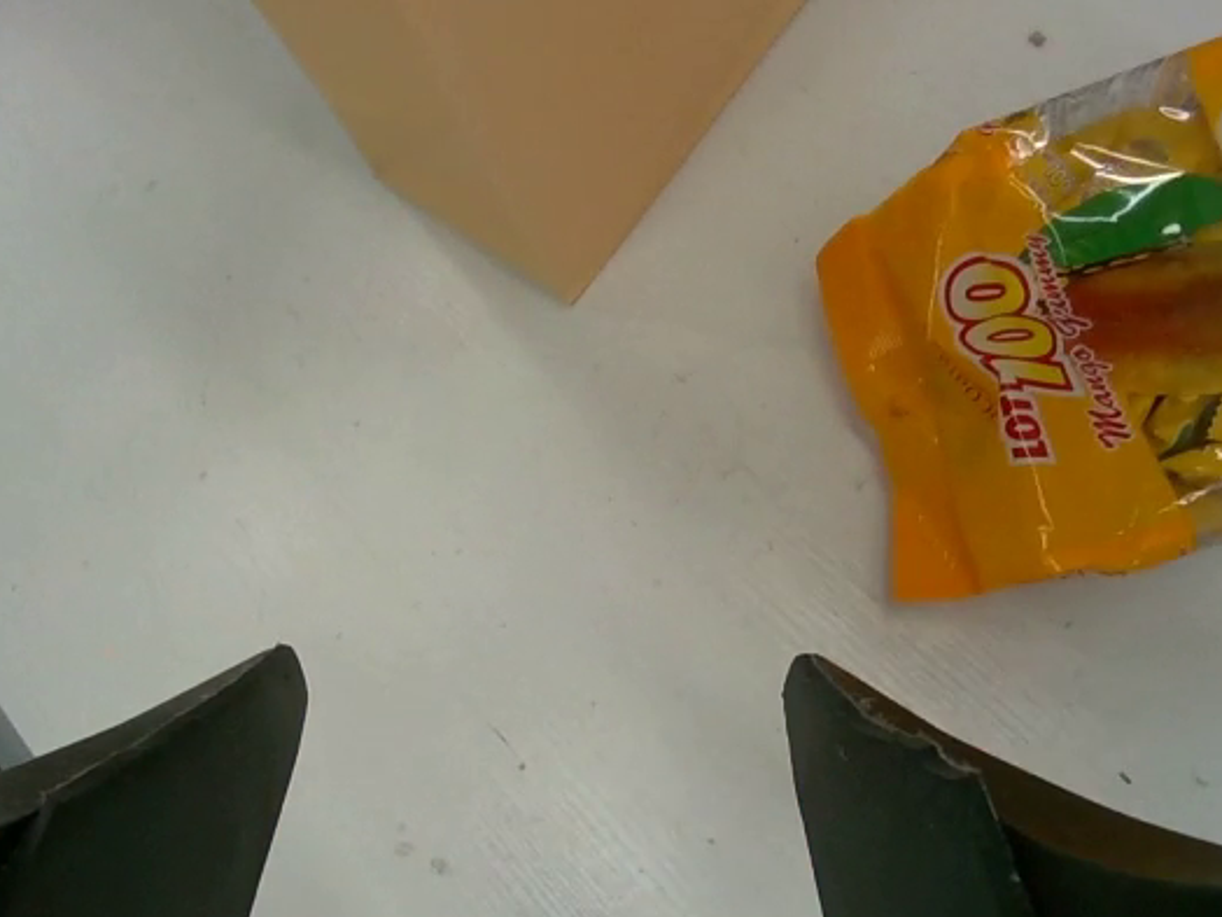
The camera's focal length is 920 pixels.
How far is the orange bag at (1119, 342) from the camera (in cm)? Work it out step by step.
Physical size ~ 13.9 cm
Edge pixels: (1059, 96), (1172, 556)
Size in the image = sqrt((1172 - 1059)**2 + (556 - 96)**2) = 474 px
Distance from the camera = focal length * physical size / size in the image = 920 * 13.9 / 474 = 27.0 cm
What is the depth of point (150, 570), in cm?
38.3
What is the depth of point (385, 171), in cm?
36.5
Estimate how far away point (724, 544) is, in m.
0.331
